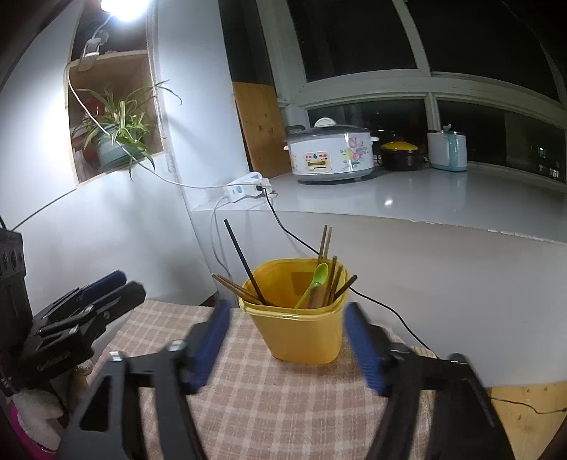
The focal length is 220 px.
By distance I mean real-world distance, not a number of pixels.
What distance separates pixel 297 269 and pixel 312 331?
11.7 centimetres

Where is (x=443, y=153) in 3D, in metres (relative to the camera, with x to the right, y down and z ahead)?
(0.569, -0.333, 0.580)

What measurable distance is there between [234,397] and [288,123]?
1.176 meters

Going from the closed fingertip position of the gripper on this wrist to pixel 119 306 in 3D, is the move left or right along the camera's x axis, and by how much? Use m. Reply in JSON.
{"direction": "left", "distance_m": 0.118}

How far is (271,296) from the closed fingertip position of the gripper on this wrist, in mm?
230

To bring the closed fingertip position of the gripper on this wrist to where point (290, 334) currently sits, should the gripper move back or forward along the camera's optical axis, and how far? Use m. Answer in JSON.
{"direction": "forward", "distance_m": 0.140}

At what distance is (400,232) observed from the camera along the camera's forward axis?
0.313 metres

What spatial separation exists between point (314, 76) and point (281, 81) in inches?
7.14

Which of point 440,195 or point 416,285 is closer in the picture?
point 416,285

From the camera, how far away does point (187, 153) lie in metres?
0.593

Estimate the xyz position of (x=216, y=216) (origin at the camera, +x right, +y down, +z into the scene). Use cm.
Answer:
(-18.9, -8.0, 57.2)

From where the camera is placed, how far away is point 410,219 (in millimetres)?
296

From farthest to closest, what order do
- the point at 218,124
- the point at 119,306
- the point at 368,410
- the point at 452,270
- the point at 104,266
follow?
the point at 218,124, the point at 104,266, the point at 452,270, the point at 368,410, the point at 119,306

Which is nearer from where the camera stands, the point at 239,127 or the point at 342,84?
the point at 239,127

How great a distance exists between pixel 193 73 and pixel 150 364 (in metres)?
0.817

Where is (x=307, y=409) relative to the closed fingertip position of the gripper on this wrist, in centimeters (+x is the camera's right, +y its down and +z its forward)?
(2.9, 19.1, 10.9)

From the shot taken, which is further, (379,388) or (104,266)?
(104,266)

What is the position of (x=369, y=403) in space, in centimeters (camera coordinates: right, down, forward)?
(11.3, 21.4, 22.1)

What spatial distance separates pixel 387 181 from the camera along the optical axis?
534 millimetres

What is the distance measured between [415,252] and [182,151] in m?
0.665

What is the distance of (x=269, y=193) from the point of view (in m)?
0.602

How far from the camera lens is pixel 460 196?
14.03 inches

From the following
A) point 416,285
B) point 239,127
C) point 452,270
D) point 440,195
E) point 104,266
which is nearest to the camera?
point 452,270

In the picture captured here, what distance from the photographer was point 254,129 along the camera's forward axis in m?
0.789

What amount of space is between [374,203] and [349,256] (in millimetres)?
112

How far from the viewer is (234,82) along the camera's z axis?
26.09 inches

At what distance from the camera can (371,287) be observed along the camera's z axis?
389mm
